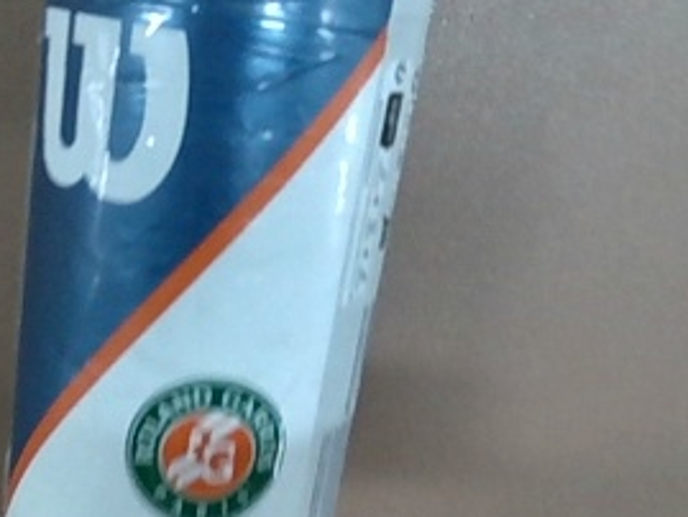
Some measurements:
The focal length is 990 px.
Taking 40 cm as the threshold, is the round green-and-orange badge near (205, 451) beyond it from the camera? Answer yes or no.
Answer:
No.
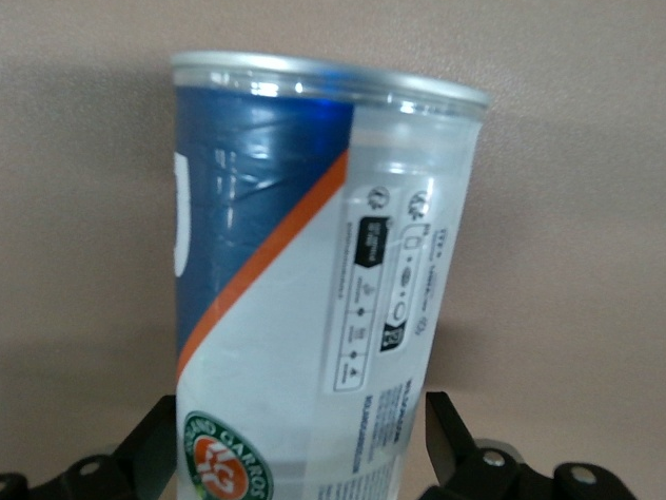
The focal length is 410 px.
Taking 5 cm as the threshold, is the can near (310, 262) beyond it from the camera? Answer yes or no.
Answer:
Yes.
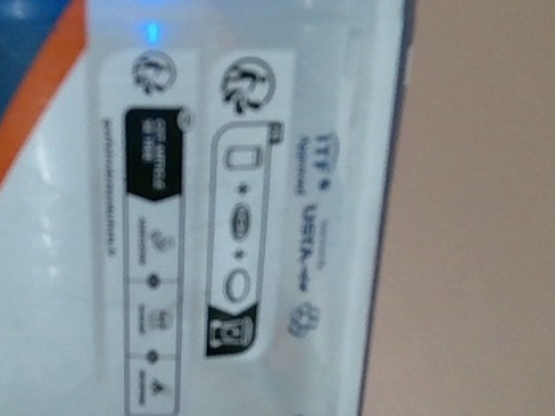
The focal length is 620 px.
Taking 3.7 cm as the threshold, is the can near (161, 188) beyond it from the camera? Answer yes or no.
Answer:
Yes.
